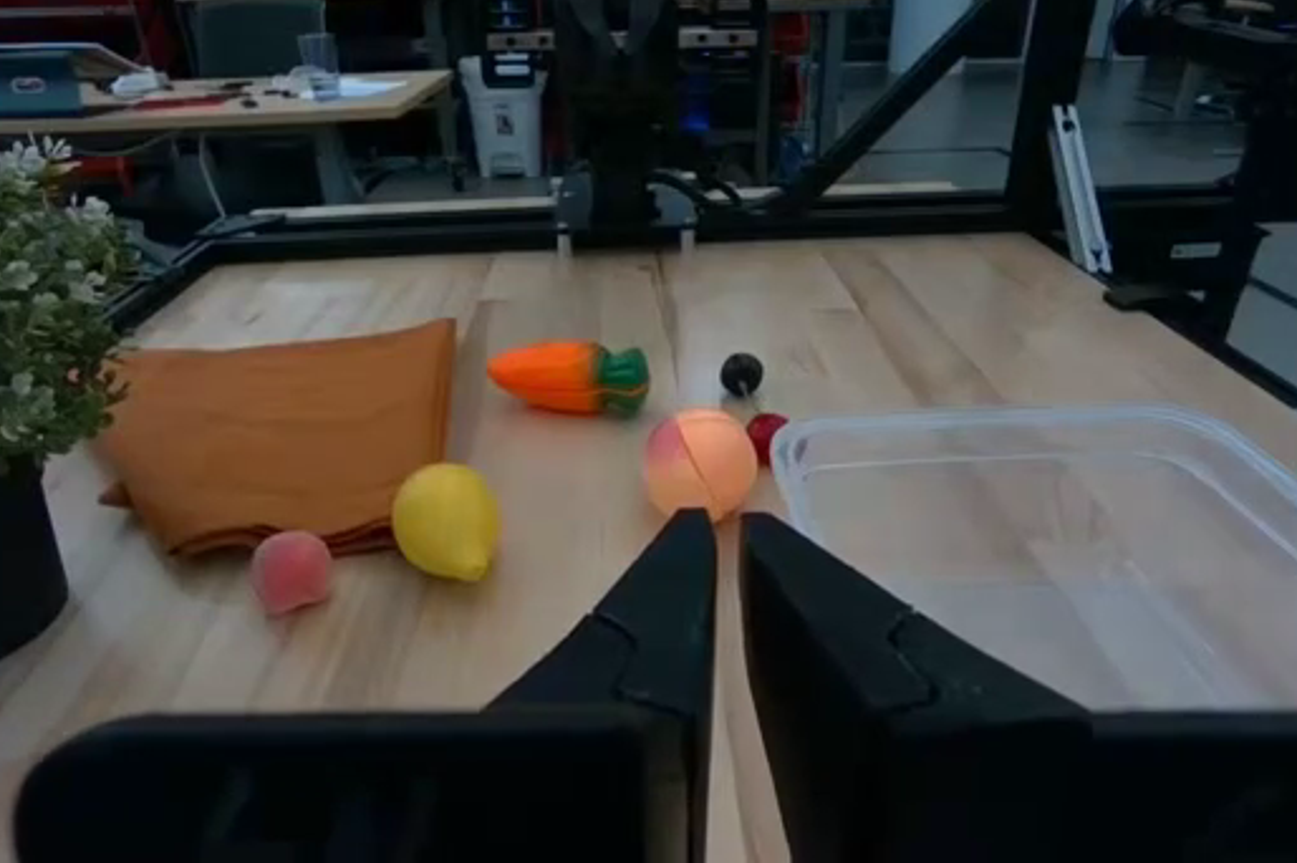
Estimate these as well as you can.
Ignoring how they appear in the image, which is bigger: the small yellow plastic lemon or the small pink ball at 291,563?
The small yellow plastic lemon
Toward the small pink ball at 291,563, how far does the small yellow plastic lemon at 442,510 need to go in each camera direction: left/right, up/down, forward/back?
Left by 6.0 cm; down by 2.1 cm; back by 0.3 cm
